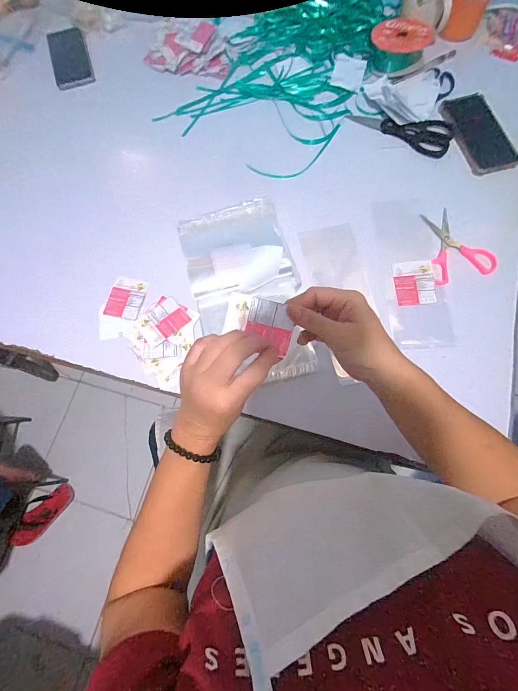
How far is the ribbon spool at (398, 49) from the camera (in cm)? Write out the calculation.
Edges: (370, 39), (434, 39)
Actual size parallel to the image plane ≈ 12.3 cm
Apparent size = 434 − 370 = 64 px
Focal length ≈ 310 px
Depth = focal length × actual size ÷ apparent size = 310 × 12.3 ÷ 64 = 59.6 cm
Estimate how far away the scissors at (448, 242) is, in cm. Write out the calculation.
Edges: (424, 215), (441, 285)
Actual size parallel to the image plane ≈ 11.8 cm
Apparent size = √((441 − 424)² + (285 − 215)²) = 72 px
Depth = focal length × actual size ÷ apparent size = 310 × 11.8 ÷ 72 = 50.8 cm
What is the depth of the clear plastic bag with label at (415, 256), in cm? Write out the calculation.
Edges: (396, 200), (426, 348)
Actual size parallel to the image plane ≈ 24.2 cm
Apparent size = √((426 − 396)² + (348 − 200)²) = 151 px
Depth = focal length × actual size ÷ apparent size = 310 × 24.2 ÷ 151 = 49.7 cm
